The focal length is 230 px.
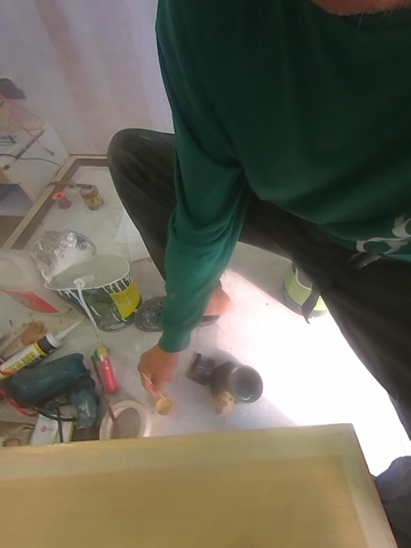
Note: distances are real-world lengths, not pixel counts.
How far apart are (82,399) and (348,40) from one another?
715 mm

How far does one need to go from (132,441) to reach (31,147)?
1.222 metres

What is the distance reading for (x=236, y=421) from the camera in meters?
0.556

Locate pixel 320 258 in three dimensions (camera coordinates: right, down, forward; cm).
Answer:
(19.2, -2.5, 38.2)

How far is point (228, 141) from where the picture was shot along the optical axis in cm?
25.2

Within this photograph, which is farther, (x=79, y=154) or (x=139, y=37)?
(x=79, y=154)

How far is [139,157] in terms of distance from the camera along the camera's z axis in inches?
17.93

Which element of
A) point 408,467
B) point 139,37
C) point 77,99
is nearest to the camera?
point 408,467

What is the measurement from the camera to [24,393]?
0.547 m

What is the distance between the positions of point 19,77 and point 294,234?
4.501 feet

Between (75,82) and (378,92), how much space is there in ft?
3.839

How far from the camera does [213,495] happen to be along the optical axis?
0.226 meters

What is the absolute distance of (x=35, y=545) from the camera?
0.689 feet

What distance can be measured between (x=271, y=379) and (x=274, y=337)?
11.6 centimetres

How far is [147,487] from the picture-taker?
0.230m

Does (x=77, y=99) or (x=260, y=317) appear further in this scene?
(x=77, y=99)

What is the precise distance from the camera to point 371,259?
334 millimetres

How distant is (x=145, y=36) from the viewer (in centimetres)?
84.8

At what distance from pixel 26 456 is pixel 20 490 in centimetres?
2.8

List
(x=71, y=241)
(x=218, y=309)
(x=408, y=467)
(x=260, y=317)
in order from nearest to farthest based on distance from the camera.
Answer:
(x=408, y=467) < (x=71, y=241) < (x=218, y=309) < (x=260, y=317)

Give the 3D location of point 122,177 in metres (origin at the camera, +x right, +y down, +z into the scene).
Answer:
(-0.169, -0.197, 0.469)

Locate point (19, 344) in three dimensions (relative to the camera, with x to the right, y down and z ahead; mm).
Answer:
(-552, 208, 683)

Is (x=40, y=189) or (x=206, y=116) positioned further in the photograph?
(x=40, y=189)
